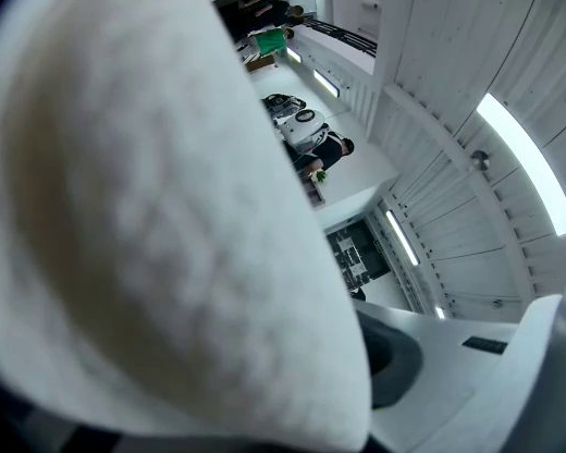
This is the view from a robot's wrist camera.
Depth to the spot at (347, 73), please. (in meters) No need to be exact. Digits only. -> 2.08
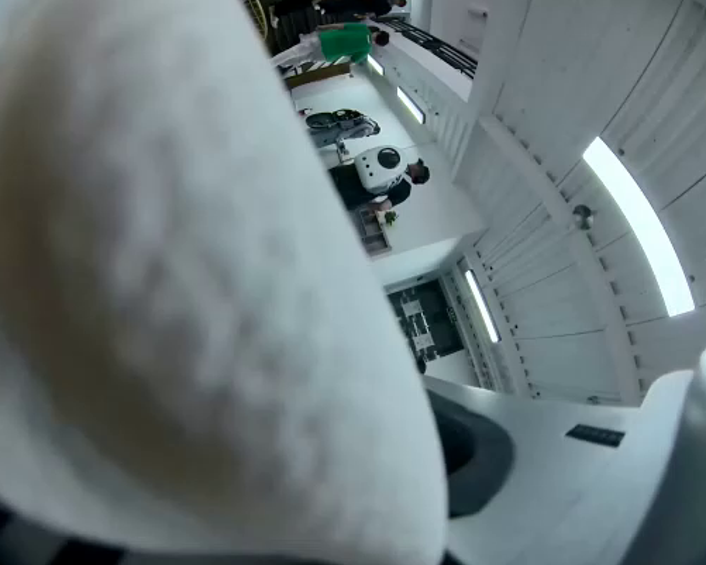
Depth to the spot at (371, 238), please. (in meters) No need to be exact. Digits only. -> 2.55
